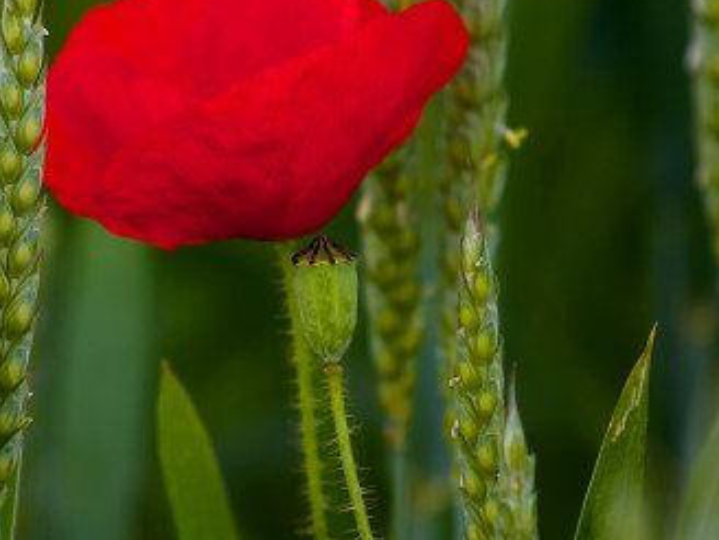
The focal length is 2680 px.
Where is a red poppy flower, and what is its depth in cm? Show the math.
Pixel: (240, 99)
Edge pixels: (47, 156), (463, 34)
Size in the image = √((463 − 47)² + (156 − 34)²) = 434 px
Physical size ≈ 6.6 cm
Distance = focal length × physical size / size in the image = 2680 × 6.6 / 434 = 40.8 cm
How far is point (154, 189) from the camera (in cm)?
40.2
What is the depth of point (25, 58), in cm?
37.1
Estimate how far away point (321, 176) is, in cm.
39.9
